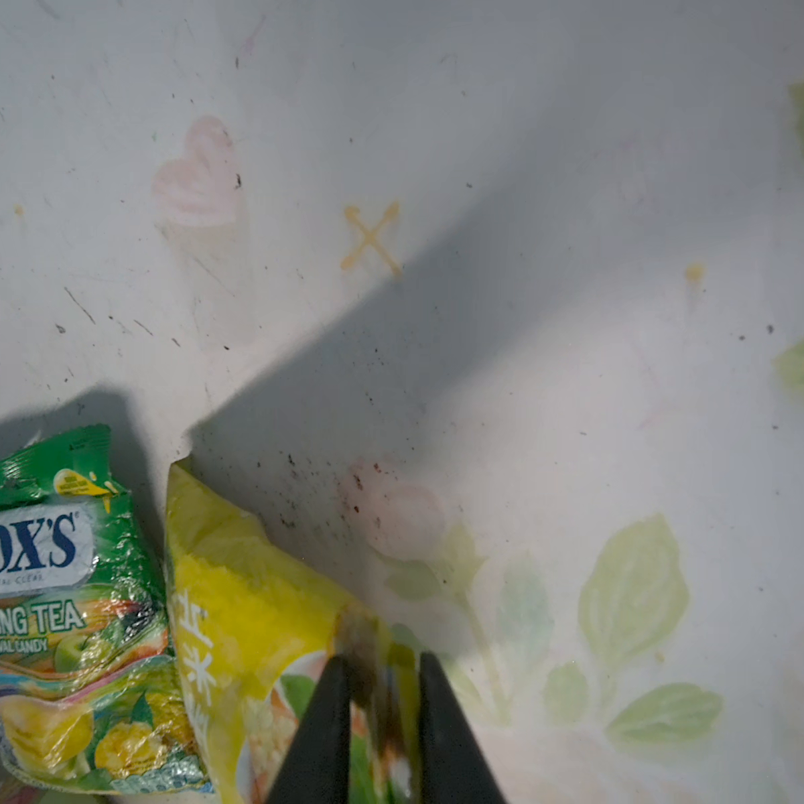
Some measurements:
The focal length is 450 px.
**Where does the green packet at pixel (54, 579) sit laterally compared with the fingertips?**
13.0 cm left

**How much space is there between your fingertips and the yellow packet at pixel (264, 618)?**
~3.1 cm

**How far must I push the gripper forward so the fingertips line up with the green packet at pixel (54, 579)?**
~7.4 cm

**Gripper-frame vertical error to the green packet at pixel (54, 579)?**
5.0 cm down

